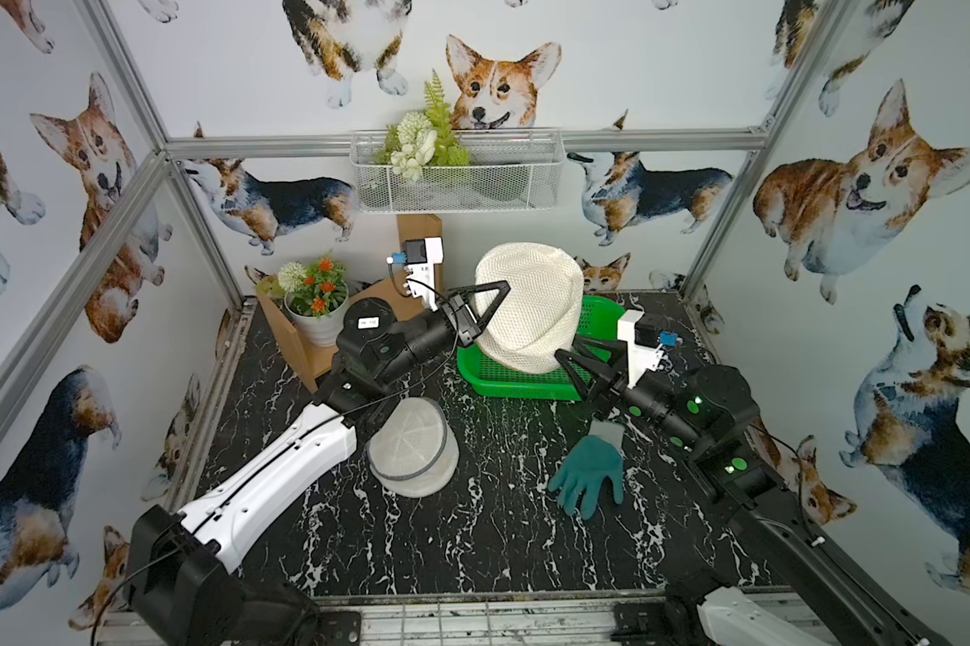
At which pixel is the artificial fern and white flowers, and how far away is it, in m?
(418, 139), 0.807 m
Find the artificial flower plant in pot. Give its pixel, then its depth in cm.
(316, 287), 94.4 cm
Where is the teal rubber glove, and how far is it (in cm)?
(596, 458), 95.0 cm
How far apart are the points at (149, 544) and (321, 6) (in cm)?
81.5
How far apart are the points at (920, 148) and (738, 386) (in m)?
0.509
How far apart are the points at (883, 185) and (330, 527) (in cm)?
107.0
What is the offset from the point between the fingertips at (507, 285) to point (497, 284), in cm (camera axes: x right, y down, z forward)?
-1.4, 0.0, -0.9
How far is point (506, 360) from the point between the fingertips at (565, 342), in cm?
9.7
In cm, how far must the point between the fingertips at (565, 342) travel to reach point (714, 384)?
19.6
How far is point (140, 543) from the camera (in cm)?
42.1
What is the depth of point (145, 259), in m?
0.892
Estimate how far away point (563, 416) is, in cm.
101.1
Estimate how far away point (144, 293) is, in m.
0.865
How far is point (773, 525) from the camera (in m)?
0.490
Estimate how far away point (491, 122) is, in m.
0.936
